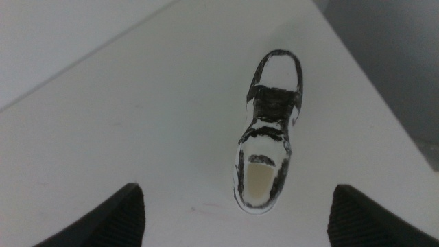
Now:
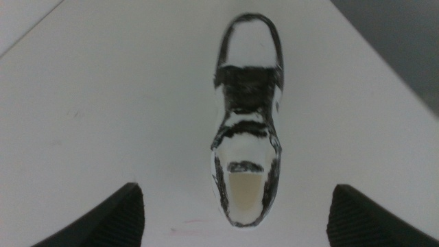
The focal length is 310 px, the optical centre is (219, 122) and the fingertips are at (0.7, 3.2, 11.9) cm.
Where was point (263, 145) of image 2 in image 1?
[278, 146]
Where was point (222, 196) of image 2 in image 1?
[240, 183]
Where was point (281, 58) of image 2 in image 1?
[301, 86]
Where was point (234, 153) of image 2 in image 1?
[256, 148]
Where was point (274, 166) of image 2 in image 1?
[283, 165]
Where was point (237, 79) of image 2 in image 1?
[265, 96]
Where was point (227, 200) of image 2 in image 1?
[243, 186]
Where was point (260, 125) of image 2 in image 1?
[278, 131]
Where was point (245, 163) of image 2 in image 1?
[262, 157]
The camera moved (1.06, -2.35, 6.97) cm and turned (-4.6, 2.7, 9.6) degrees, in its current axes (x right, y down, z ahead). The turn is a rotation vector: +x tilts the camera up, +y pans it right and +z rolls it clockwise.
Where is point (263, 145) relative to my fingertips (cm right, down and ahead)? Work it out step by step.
Match in image 1: (278, 146)
Lens distortion: small
With the camera's turn undone = (278, 146) rotated by (4.6, -2.7, -9.6) degrees = (264, 112)
Disparity in y = 112 − 145 = -33 px
Pixels from centre = 112 − 122 = -10 px
Depth = (focal length × move down − pixels from centre × move ahead) / disparity = (310 × (-2.35) − (-10) × 6.97) / (-33) = (-728.5 − (-69.7)) / (-33) = -658.8 / (-33) = 20.0 cm
Right of the camera = (x − centre x) × depth / focal length = (263 − 219) × 20.0 / 310 = 2.8 cm
Down from the camera = (y − centre y) × depth / focal length = (145 − 122) × 20.0 / 310 = 1.5 cm
From the fingertips = (right, down, depth) − fingertips = (2.8, 1.5, 20.0) − (0.7, 3.2, 11.9) = (2.1, -1.7, 8.1) cm
Would the fingertips close on that exact spot? no
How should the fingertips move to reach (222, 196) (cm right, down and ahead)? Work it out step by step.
Match in image 1: (240, 183)
Lens distortion: small
With the camera's turn undone = (240, 183) rotated by (4.6, -2.7, -9.6) degrees = (233, 154)
Disparity in y = 154 − 196 = -42 px
Pixels from centre = 154 − 122 = 32 px
Depth = (focal length × move down − pixels from centre × move ahead) / disparity = (310 × (-2.35) − 32 × 6.97) / (-42) = (-728.5 − 223.04) / (-42) = -951.54 / (-42) = 22.7 cm
Right of the camera = (x − centre x) × depth / focal length = (222 − 219) × 22.7 / 310 = 0.2 cm
Down from the camera = (y − centre y) × depth / focal length = (196 − 122) × 22.7 / 310 = 5.4 cm
From the fingertips = (right, down, depth) − fingertips = (0.2, 5.4, 22.7) − (0.7, 3.2, 11.9) = (-0.5, 2.2, 10.8) cm
Would the fingertips close on that exact spot? no
